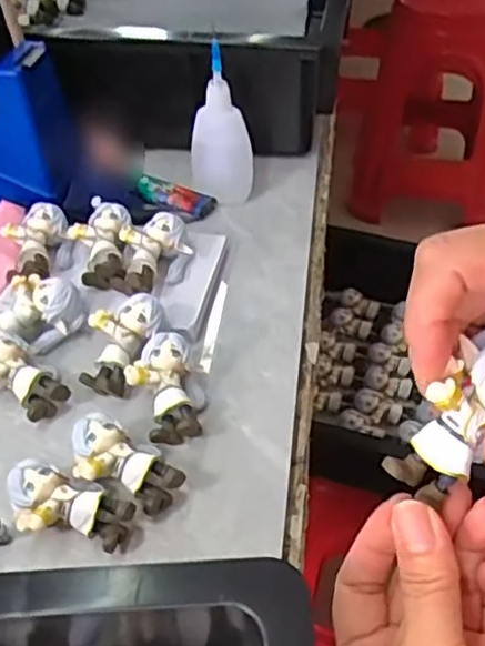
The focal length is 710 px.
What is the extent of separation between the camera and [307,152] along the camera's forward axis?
0.59 meters

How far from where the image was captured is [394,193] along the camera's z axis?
5.174 feet

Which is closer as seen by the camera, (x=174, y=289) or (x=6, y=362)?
(x=6, y=362)

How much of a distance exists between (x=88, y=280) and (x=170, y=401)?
0.391ft

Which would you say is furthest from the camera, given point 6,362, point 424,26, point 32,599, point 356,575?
point 424,26

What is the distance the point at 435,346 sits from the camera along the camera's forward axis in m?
0.23

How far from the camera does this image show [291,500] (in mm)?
364

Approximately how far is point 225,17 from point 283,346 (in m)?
0.44

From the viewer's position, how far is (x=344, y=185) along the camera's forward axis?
167.9 cm

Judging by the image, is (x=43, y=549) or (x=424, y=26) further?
(x=424, y=26)

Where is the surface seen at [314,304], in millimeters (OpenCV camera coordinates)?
(47, -9, 475)

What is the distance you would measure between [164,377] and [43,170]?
0.22 meters

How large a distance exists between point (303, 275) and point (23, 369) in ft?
0.62

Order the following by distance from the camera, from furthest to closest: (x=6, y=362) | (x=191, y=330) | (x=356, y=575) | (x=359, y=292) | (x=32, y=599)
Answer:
(x=359, y=292), (x=191, y=330), (x=6, y=362), (x=356, y=575), (x=32, y=599)

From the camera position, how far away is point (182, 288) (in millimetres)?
466

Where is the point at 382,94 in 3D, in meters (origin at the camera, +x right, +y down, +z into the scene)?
(0.287, -0.451, 1.556)

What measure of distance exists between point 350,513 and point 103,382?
1.495 feet

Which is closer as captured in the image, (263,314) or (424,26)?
(263,314)

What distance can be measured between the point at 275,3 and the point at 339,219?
97.8 cm

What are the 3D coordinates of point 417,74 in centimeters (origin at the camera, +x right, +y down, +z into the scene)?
(32.8, -44.9, 142.5)

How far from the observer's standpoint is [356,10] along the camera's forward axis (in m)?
1.78

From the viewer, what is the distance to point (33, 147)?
0.52 m

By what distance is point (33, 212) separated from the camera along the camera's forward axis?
0.48 metres
